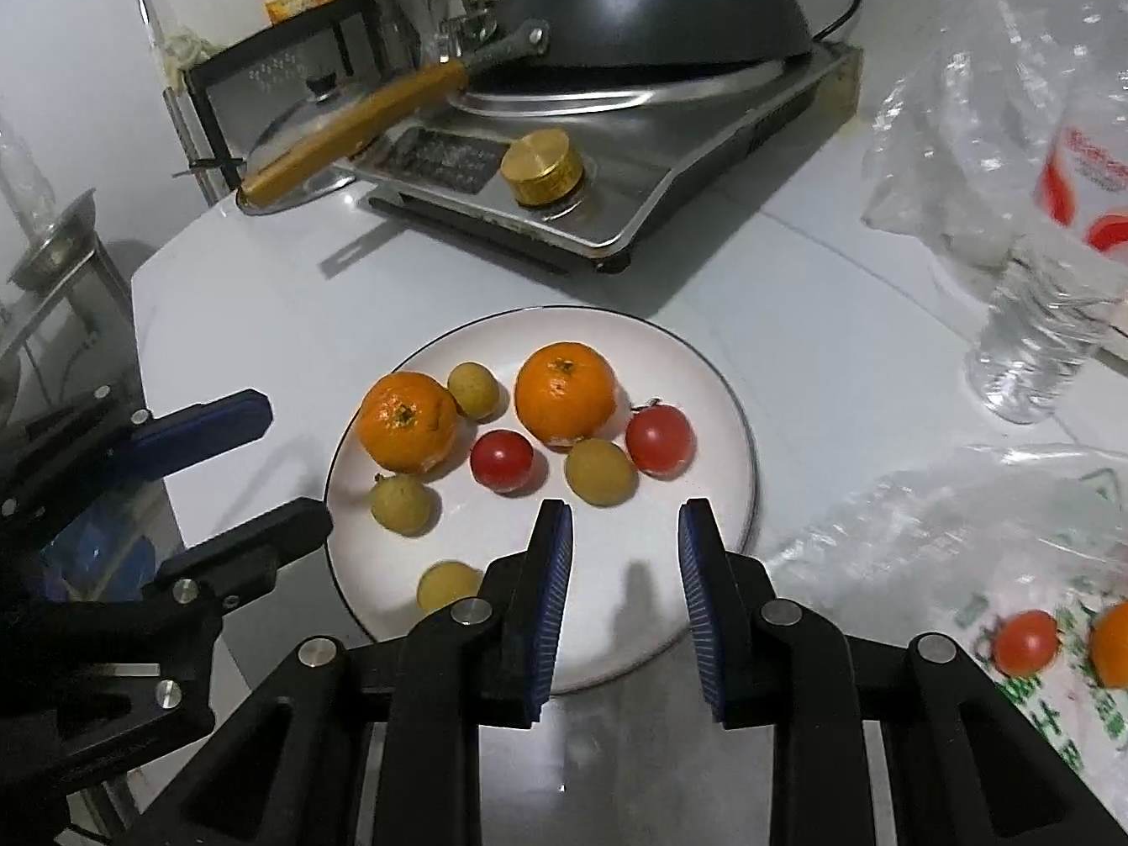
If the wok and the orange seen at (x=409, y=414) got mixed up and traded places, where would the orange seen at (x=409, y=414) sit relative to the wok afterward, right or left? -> right
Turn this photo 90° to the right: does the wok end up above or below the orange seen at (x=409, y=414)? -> below
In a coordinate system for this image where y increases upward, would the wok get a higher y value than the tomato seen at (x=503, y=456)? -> yes
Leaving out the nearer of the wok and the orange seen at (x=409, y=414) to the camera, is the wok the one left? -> yes
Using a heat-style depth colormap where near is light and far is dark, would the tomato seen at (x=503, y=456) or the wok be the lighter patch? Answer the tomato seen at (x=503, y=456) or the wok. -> the tomato
